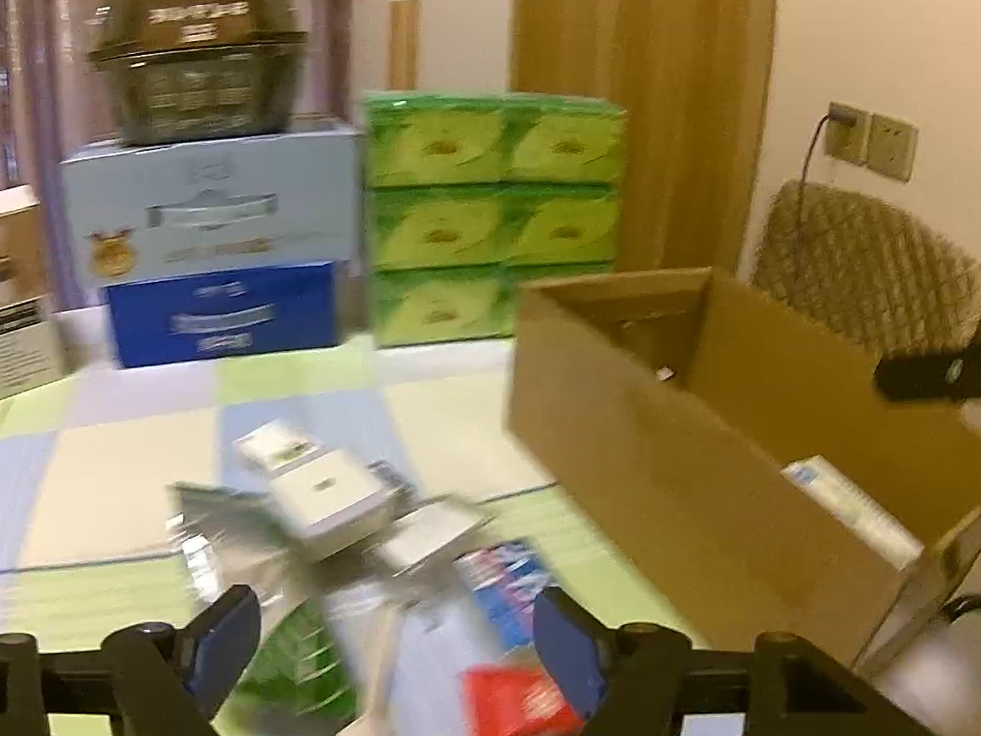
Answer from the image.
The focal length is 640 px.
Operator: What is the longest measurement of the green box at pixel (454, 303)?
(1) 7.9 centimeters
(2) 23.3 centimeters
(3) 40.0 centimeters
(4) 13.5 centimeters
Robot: 4
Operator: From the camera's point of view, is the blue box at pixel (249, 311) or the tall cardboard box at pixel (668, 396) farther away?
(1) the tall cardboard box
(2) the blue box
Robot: 2
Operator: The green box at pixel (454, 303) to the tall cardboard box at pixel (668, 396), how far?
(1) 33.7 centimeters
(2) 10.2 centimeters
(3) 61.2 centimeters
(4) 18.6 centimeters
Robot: 1
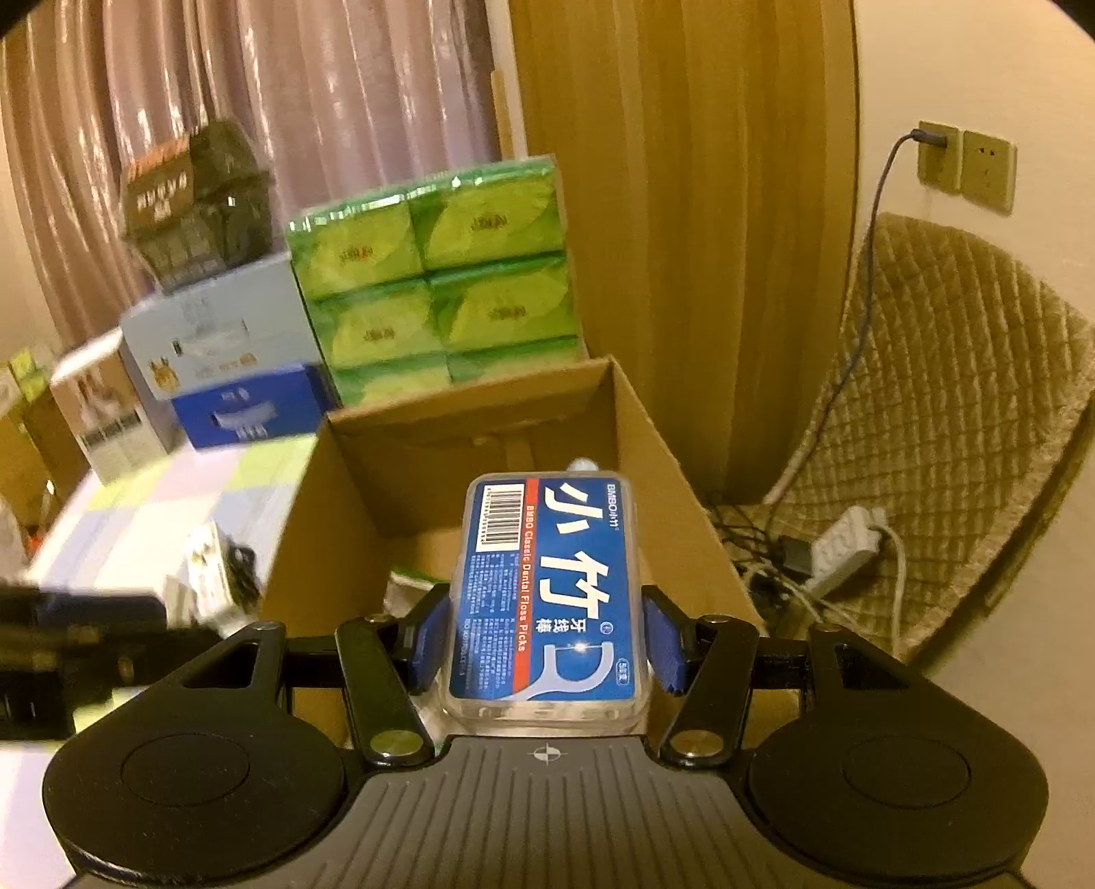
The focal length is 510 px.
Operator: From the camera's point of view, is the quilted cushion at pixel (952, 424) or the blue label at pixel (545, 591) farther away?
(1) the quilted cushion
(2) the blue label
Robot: 1
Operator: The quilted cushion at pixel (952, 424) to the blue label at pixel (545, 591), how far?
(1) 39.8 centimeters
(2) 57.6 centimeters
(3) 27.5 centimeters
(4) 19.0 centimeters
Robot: 2
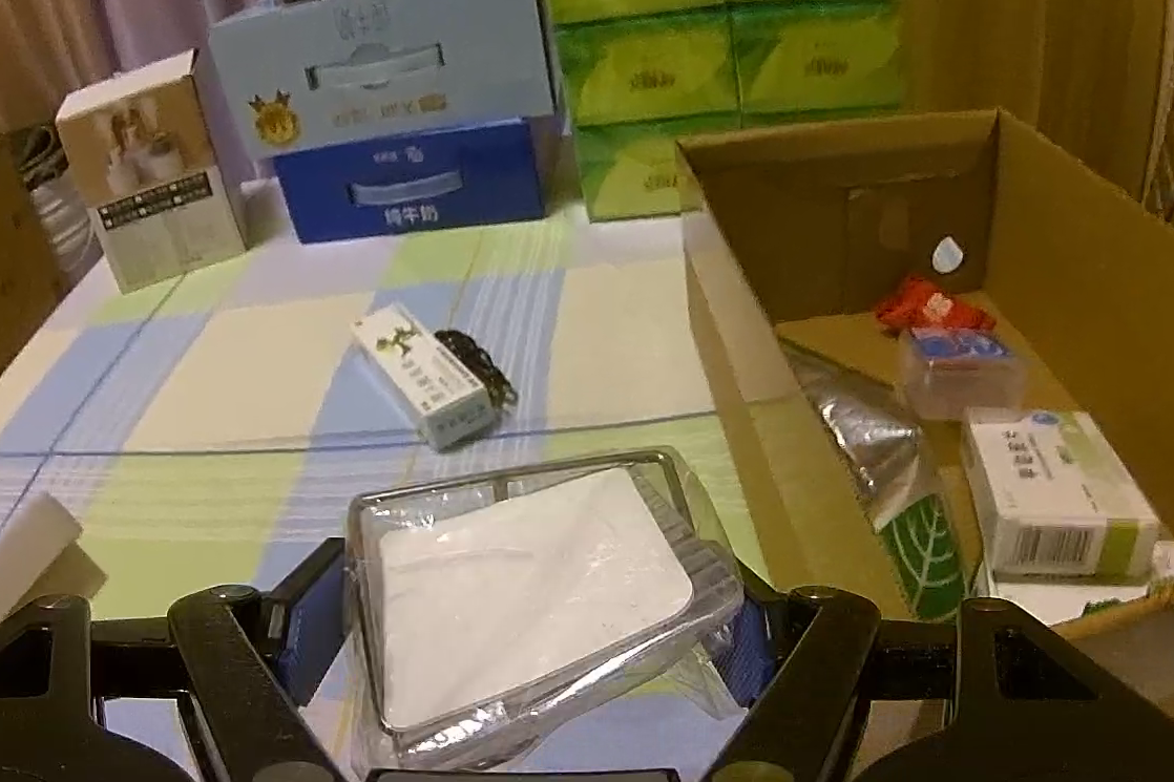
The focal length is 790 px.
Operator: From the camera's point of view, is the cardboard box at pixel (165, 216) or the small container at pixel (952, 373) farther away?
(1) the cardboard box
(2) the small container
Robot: 1
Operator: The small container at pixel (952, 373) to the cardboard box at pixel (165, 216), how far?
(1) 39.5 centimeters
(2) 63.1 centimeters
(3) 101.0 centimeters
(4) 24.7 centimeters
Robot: 2
